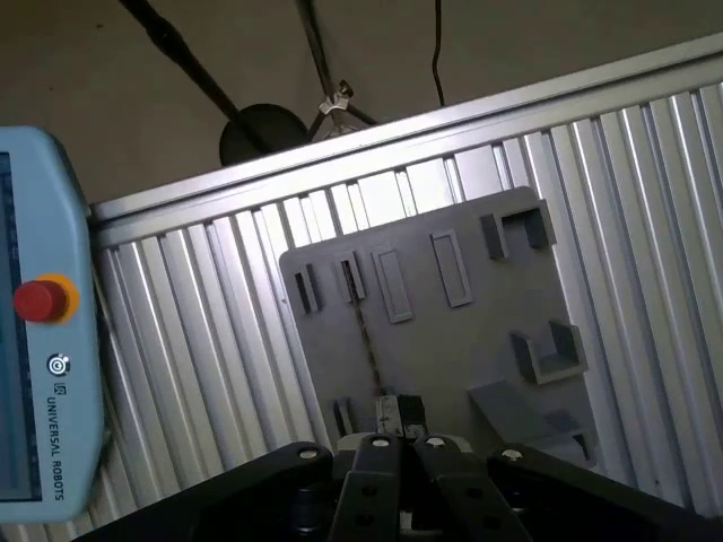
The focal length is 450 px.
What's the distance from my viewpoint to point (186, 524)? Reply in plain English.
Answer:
Point (186, 524) lies at roughly 8.5 centimeters from the camera.
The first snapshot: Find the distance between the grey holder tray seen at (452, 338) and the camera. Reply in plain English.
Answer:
From where the picture was taken, the grey holder tray seen at (452, 338) is about 35.1 centimeters away.
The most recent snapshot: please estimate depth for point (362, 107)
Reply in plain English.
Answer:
Along the camera's viewing axis, point (362, 107) is 113.8 centimeters out.
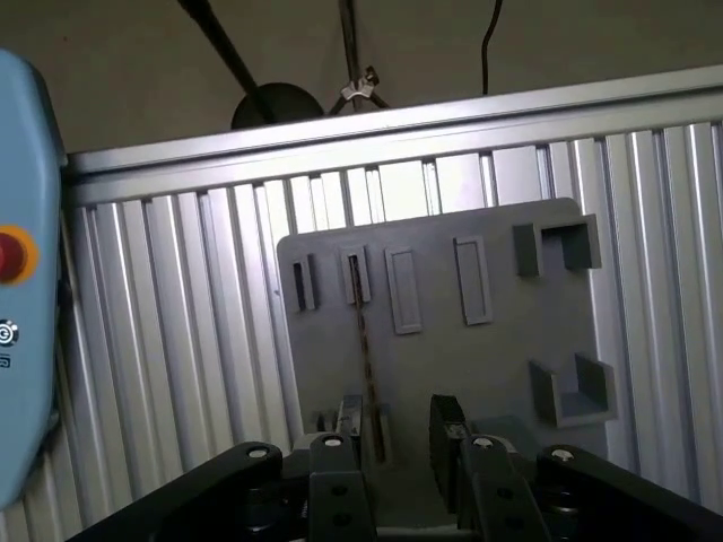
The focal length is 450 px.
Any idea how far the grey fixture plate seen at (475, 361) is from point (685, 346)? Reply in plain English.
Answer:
The distance of the grey fixture plate seen at (475, 361) from point (685, 346) is about 15.0 centimeters.
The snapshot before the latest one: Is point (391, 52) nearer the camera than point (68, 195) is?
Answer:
no
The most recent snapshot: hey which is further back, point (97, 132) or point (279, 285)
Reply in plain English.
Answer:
Between point (97, 132) and point (279, 285), the one lying at greater depth is point (97, 132).
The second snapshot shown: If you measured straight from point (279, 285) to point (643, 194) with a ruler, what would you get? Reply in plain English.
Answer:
Point (279, 285) and point (643, 194) are 26.0 centimeters apart.
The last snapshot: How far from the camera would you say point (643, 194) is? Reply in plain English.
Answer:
Relative to the camera, point (643, 194) sits at a depth of 30.6 centimeters.
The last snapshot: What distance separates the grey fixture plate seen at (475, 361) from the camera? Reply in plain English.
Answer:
The depth at the grey fixture plate seen at (475, 361) is 30.6 centimeters.
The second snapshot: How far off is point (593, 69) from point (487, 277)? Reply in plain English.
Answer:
The distance from point (487, 277) to point (593, 69) is 104.4 centimeters.
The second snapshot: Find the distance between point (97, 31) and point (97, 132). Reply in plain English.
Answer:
As the crow flies, point (97, 31) to point (97, 132) is 25.2 centimeters.
